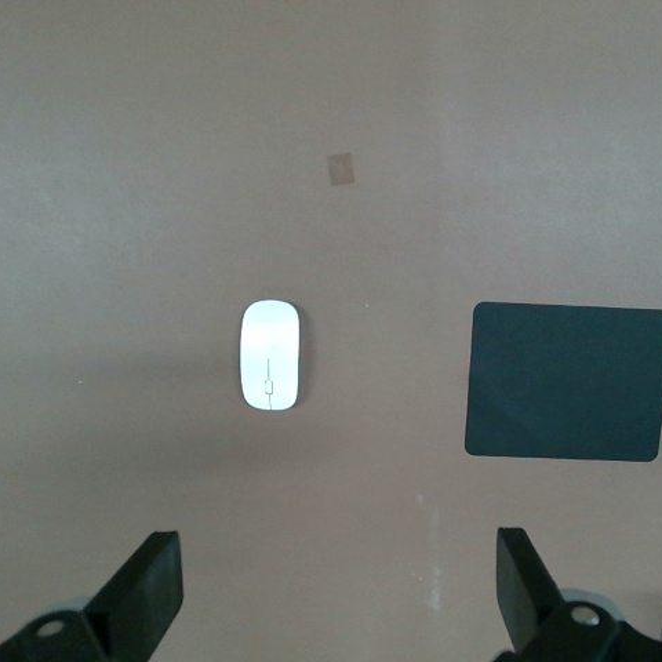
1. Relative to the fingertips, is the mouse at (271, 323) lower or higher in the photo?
higher
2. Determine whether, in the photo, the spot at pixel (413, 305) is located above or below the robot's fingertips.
above
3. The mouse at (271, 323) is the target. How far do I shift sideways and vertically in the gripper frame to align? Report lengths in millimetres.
left: 94 mm, up: 43 mm
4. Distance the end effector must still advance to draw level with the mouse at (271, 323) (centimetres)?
37 cm
